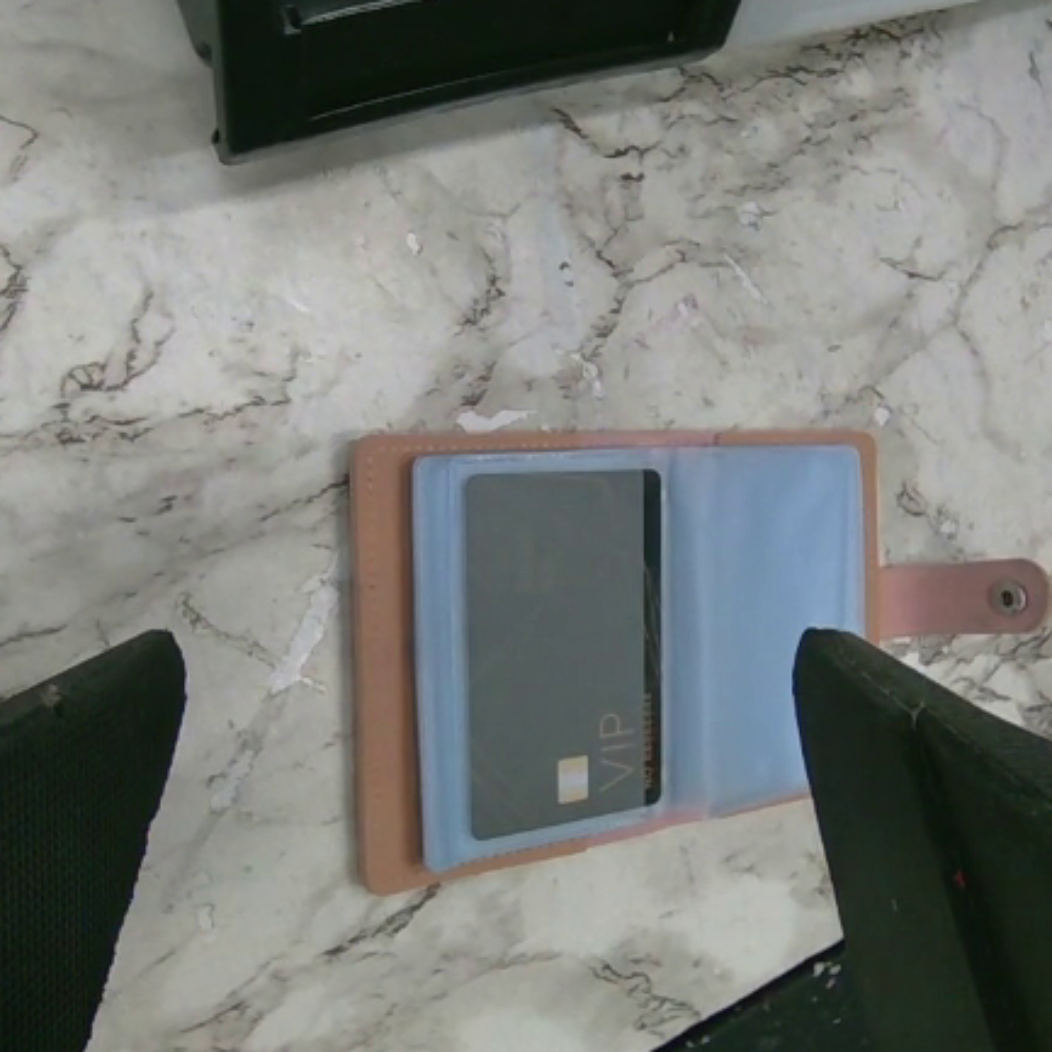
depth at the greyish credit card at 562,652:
0.253 metres
